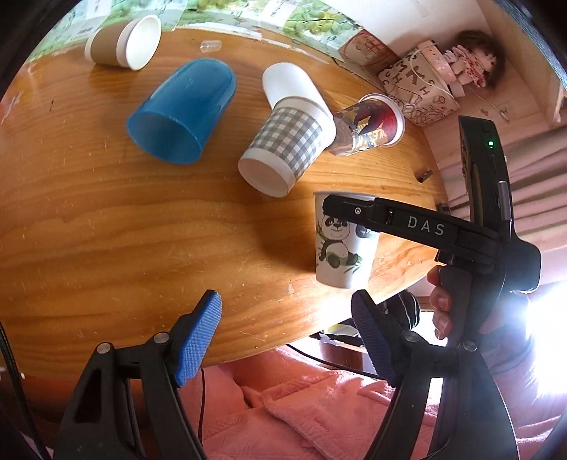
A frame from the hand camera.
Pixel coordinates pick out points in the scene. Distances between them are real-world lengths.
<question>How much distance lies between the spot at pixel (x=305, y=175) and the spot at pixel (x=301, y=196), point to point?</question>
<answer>Straight line: 3.0 centimeters.</answer>
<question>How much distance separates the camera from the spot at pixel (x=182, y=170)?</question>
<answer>The depth is 20.8 centimeters.</answer>
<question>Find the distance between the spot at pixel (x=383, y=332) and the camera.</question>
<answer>Estimated at 7.5 centimeters.</answer>
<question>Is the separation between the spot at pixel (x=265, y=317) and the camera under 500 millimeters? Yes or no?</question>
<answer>Yes.</answer>
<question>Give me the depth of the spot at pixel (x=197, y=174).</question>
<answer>Somewhere near 21.3 centimeters.</answer>
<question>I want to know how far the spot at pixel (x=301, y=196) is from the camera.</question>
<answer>That's 25.5 centimeters.</answer>
